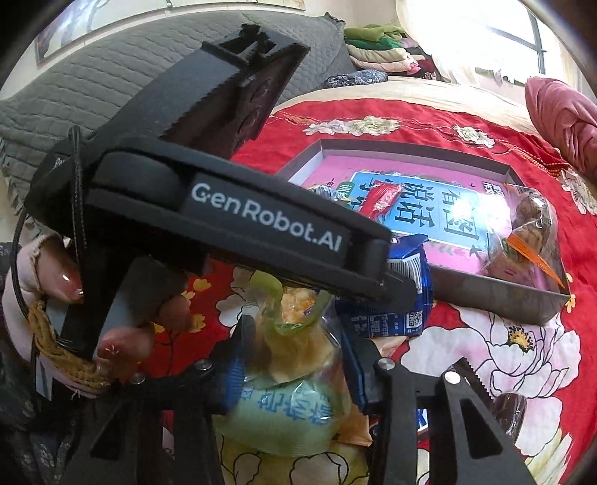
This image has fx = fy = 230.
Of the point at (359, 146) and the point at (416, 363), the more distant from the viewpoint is the point at (359, 146).
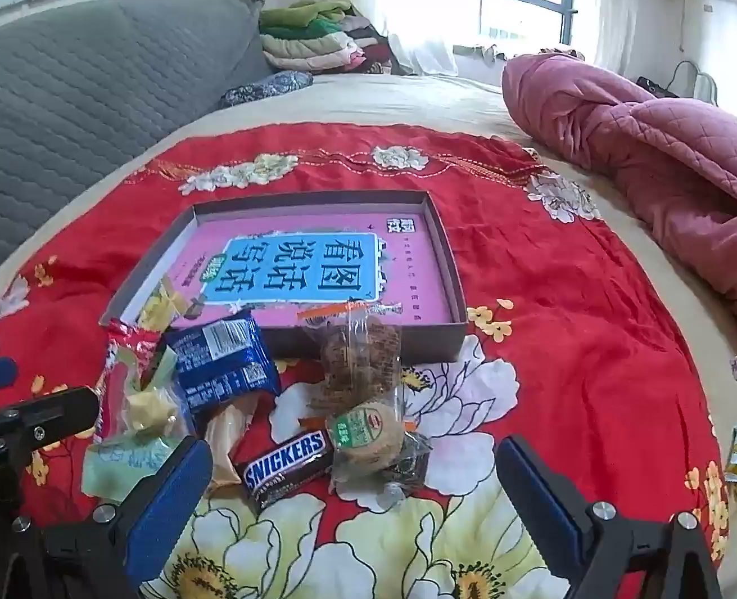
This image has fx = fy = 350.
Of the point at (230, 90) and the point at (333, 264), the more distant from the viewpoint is the point at (230, 90).
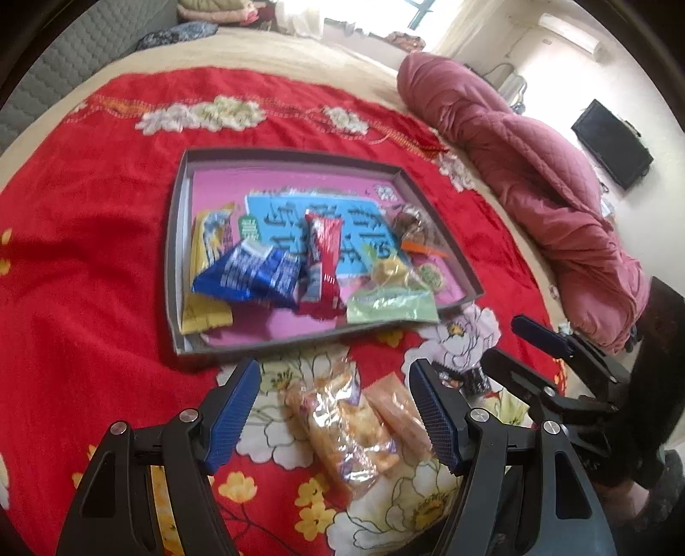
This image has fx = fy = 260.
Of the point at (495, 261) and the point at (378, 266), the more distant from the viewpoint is the point at (495, 261).
